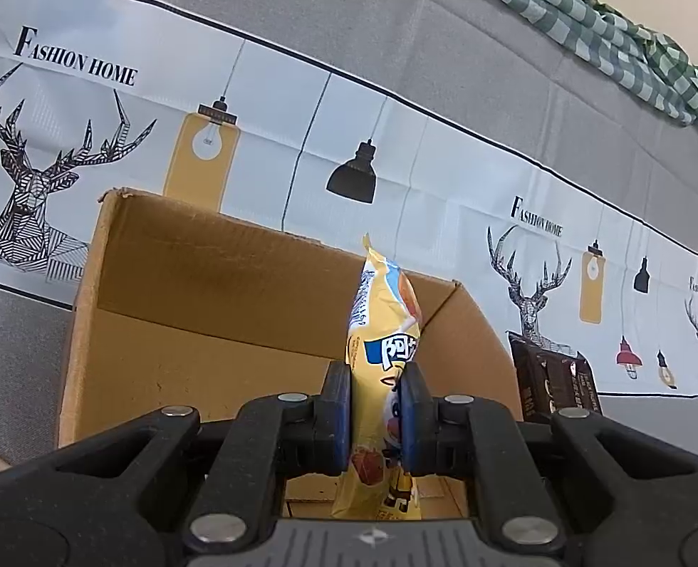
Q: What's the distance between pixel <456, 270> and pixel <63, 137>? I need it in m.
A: about 0.472 m
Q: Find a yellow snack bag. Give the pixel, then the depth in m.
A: <380, 341>, 0.132 m
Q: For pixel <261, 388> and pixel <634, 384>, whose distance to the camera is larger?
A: pixel <634, 384>
